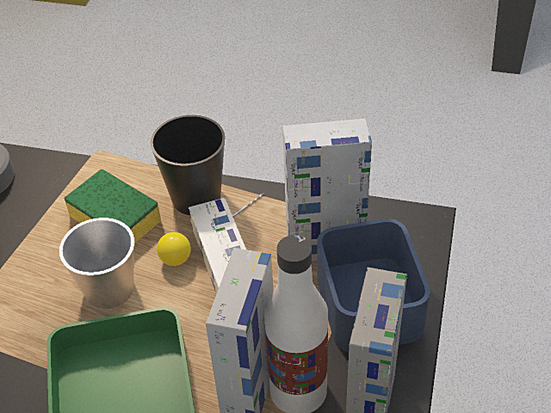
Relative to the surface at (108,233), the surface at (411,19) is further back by 1510 mm.
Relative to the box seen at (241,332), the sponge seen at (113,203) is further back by 304 mm.
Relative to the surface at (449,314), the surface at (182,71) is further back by 583 mm.
